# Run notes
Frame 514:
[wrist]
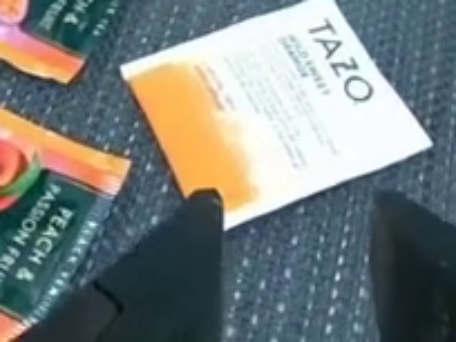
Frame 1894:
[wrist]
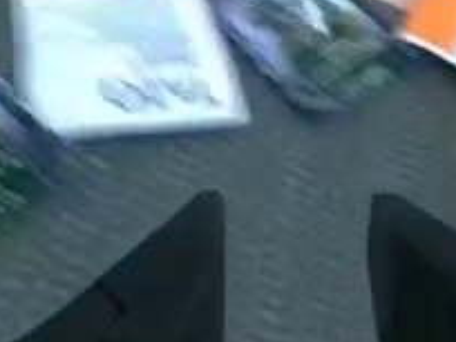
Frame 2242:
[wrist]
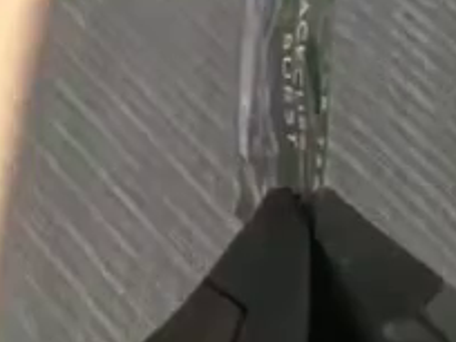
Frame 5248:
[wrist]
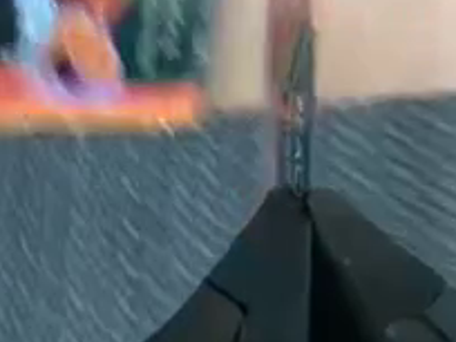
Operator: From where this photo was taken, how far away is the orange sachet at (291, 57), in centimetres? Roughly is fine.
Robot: 20 cm
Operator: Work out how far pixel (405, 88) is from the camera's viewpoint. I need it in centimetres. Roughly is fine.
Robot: 19 cm
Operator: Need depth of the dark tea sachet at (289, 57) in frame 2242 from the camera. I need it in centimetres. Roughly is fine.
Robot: 11 cm
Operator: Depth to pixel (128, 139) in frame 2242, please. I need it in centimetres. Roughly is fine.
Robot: 19 cm
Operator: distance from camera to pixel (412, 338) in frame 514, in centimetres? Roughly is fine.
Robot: 9 cm
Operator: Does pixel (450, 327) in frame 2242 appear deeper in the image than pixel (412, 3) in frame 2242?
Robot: no
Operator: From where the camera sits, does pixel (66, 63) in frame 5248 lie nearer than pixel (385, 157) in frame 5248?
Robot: no
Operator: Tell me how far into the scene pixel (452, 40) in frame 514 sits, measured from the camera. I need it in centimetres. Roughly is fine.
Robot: 26 cm
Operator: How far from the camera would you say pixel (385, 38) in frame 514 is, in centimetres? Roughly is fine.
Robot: 26 cm
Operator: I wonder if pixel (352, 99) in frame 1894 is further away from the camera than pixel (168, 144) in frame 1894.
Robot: yes
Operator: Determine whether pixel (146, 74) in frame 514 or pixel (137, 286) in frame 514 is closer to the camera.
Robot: pixel (137, 286) in frame 514
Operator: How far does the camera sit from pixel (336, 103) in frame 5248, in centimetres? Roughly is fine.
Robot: 19 cm
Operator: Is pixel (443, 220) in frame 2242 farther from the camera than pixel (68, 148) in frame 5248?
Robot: no
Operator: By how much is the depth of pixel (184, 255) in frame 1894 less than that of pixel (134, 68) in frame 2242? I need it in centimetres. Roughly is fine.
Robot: 11 cm
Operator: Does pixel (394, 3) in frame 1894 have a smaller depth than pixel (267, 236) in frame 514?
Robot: no
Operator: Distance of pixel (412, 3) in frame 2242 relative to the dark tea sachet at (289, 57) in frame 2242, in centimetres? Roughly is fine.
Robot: 9 cm
